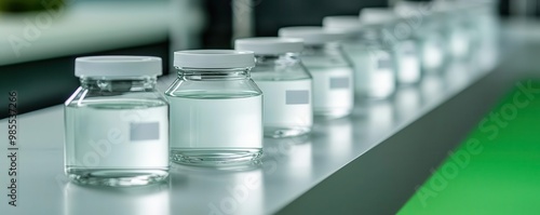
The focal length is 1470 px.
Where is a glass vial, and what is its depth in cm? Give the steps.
Position in the image: (117, 122)
Edges: (115, 185), (119, 56)
Apparent size = sqrt((119 - 115)^2 + (185 - 56)^2) = 129 px
Physical size ≈ 6.4 cm
Depth = focal length * physical size / apparent size = 1470 * 6.4 / 129 = 72.9 cm
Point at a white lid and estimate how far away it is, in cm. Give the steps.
Position in the image: (117, 66)
Edges: (75, 66), (160, 66)
Apparent size = 160 - 75 = 85 px
Physical size ≈ 4.3 cm
Depth = focal length * physical size / apparent size = 1470 * 4.3 / 85 = 74.4 cm
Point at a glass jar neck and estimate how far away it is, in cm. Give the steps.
Position in the image: (119, 83)
Edges: (81, 83), (156, 83)
Apparent size = 156 - 81 = 75 px
Physical size ≈ 3.8 cm
Depth = focal length * physical size / apparent size = 1470 * 3.8 / 75 = 74.5 cm
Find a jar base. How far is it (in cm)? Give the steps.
Position in the image: (117, 176)
Edges: (66, 174), (167, 175)
Apparent size = sqrt((167 - 66)^2 + (175 - 174)^2) = 101 px
Physical size ≈ 5.1 cm
Depth = focal length * physical size / apparent size = 1470 * 5.1 / 101 = 74.2 cm
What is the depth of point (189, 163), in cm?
79.1
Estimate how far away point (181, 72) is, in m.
0.808
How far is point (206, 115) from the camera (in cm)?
77.7
